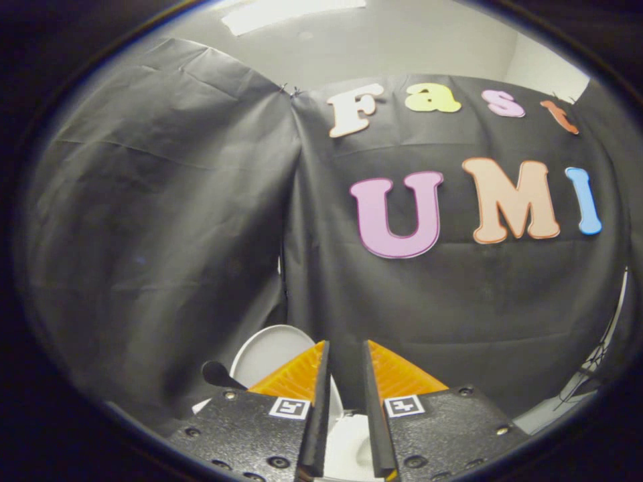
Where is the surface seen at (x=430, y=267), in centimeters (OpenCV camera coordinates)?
(32.6, 9.2, 58.9)

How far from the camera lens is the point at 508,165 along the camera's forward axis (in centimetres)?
47.5

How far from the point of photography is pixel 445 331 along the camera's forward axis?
523mm

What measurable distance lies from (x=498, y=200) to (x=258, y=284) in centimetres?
82.6

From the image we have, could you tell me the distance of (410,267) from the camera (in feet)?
2.032

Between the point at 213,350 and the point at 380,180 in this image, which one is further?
the point at 380,180

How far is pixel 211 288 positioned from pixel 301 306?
311mm

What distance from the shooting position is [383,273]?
657mm

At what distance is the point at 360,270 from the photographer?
2.284 ft

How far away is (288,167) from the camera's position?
80.5 cm

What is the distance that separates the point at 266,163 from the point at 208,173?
24.3 centimetres

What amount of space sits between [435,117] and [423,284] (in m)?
0.728

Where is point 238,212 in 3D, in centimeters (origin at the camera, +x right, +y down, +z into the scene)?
(-25.9, -10.0, 62.6)

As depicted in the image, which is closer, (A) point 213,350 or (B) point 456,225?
(A) point 213,350

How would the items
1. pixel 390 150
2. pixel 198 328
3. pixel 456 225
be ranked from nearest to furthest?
pixel 198 328
pixel 456 225
pixel 390 150

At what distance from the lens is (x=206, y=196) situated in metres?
0.563

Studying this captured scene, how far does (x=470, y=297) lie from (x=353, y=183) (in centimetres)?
59.9

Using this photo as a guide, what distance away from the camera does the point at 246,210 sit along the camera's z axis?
64.8 cm

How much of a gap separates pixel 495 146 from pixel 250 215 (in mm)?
891

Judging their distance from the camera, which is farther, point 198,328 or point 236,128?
point 236,128

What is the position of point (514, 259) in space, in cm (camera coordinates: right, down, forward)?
(57.6, 6.1, 45.5)

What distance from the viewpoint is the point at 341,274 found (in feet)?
2.374

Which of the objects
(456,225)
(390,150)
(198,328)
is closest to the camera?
(198,328)
